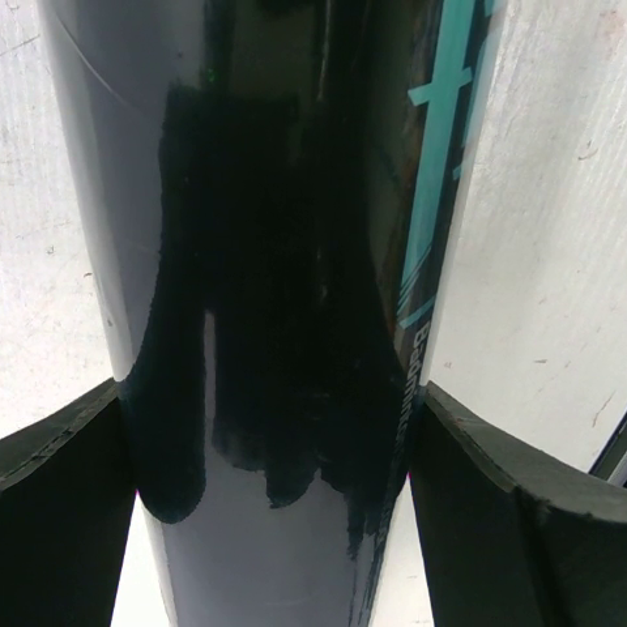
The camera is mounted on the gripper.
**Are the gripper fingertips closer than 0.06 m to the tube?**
no

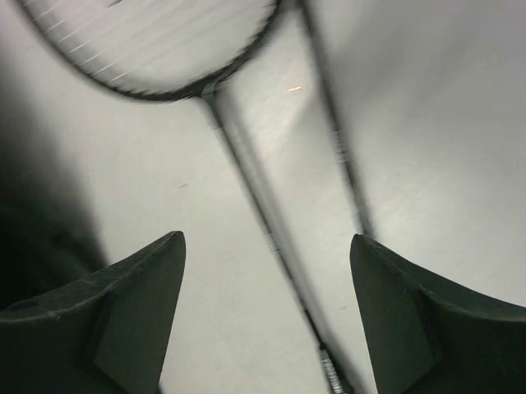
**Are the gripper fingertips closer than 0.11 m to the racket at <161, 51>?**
no

